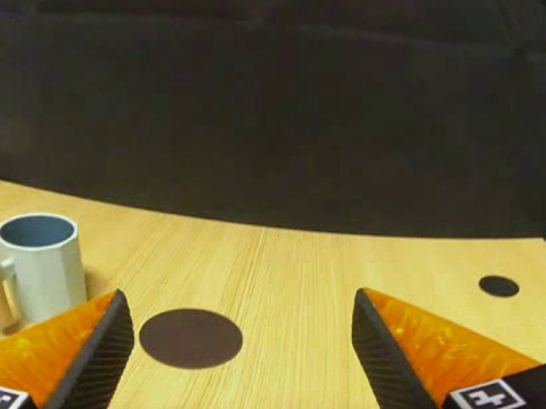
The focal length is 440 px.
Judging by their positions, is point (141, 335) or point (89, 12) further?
point (89, 12)

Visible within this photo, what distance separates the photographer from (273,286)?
44.9cm

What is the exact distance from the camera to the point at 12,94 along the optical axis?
1.775ft

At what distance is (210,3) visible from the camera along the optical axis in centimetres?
43.1

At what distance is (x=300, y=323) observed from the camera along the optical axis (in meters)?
0.391

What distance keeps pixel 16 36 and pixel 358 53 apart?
481mm

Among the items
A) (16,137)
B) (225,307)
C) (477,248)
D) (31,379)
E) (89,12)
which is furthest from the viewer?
(16,137)

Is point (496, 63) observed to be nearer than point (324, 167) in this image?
Yes

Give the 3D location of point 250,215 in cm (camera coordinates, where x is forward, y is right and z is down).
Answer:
(57.8, -3.0, 1.8)

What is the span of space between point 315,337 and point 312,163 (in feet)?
0.807

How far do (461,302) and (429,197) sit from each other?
168mm

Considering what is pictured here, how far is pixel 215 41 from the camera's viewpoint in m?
0.455

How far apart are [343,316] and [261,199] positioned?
0.736ft

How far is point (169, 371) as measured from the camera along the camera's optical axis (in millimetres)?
318

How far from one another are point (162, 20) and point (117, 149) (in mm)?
212

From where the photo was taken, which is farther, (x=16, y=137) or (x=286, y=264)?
(x=16, y=137)

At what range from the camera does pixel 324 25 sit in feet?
1.394

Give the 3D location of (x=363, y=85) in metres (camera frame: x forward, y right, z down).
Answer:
(0.456, 0.104, -0.148)

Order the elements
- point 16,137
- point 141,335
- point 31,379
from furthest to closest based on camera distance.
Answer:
point 16,137, point 141,335, point 31,379

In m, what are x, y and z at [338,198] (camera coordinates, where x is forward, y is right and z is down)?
(0.544, 0.083, -0.007)

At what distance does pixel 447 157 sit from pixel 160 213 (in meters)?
0.397

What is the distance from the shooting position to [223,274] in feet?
1.517

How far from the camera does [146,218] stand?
22.42 inches
